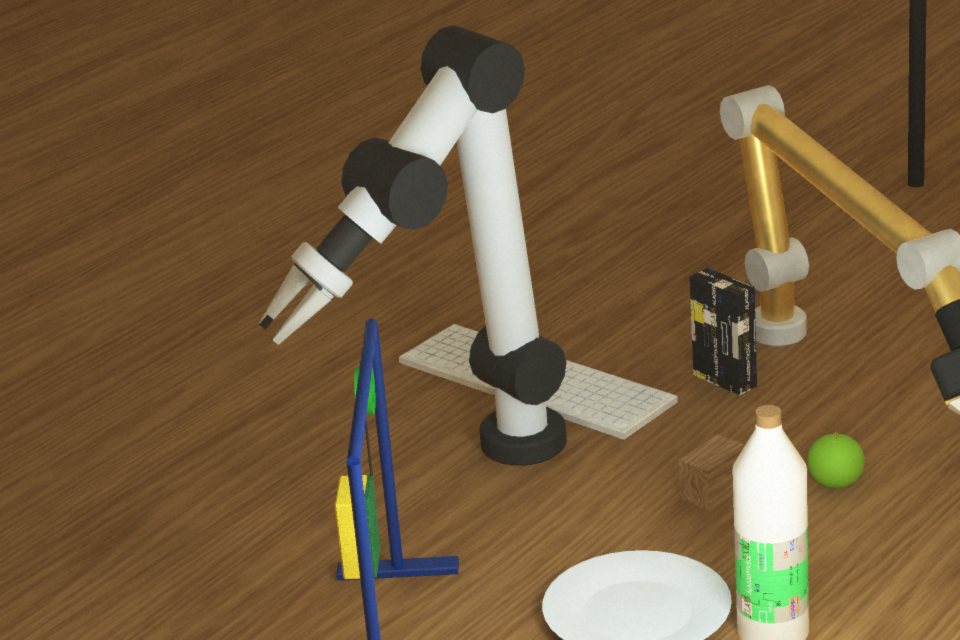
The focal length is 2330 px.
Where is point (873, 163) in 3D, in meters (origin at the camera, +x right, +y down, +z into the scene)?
(0.699, -0.278, 4.139)

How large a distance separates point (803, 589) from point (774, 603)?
42 millimetres

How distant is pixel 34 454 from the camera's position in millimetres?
3426

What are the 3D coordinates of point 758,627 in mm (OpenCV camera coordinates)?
(339, 375, 2842)

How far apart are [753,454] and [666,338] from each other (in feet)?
2.82

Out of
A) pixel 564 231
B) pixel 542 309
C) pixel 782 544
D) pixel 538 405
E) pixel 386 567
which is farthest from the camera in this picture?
pixel 564 231

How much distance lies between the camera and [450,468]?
329.9 centimetres

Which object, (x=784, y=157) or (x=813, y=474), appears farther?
(x=784, y=157)

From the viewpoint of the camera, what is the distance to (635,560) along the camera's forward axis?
302.7 cm

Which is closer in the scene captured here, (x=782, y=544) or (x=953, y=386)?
(x=782, y=544)

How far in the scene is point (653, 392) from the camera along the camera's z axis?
3417 millimetres

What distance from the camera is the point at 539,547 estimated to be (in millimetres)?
3098

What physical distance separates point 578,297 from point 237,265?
0.61 meters

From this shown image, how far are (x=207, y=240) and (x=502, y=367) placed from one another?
0.99m

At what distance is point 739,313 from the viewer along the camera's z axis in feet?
11.04

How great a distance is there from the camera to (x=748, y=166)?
11.416ft

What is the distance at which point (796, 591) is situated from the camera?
2.82 meters
